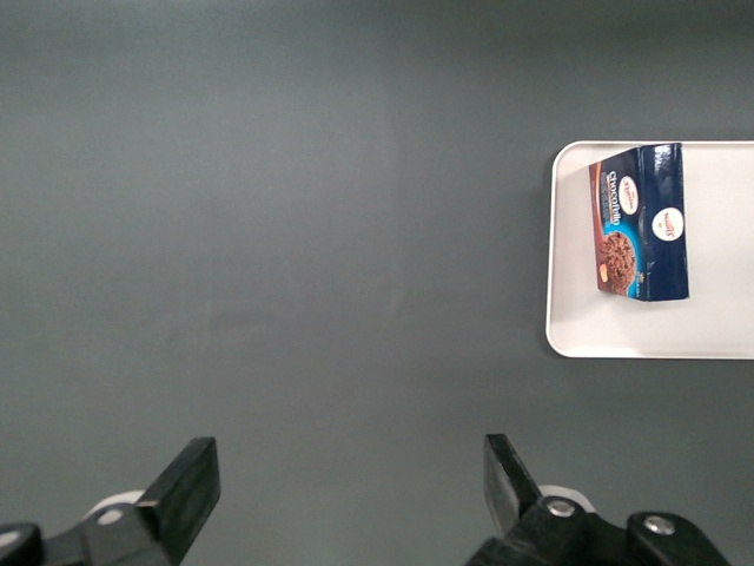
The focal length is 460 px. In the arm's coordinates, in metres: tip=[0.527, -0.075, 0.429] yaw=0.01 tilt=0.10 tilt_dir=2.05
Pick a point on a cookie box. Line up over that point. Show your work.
Cookie box: at (639, 222)
Spot straight below the gripper: (383, 303)
Gap right in the picture ~ 0.261 m
Gap up in the picture ~ 0.092 m
Picture right, in the arm's axes = (cos(yaw), sin(yaw)) = (cos(0.01), sin(0.01)) = (1.000, 0.010)
Picture up, in the arm's axes = (-sin(yaw), cos(yaw)) = (-0.010, 1.000)
Move = gap right * picture right + gap up * picture up = 0.261 * (1.000, 0.010) + 0.092 * (-0.010, 1.000) = (0.260, 0.095) m
Target = tip + move = (0.527, -0.075) + (0.260, 0.095) = (0.787, 0.020) m
Length of the move = sqrt(0.260**2 + 0.095**2) = 0.277 m
Lined up before the move (within 0.02 m)? 0.277 >= 0.02, so no
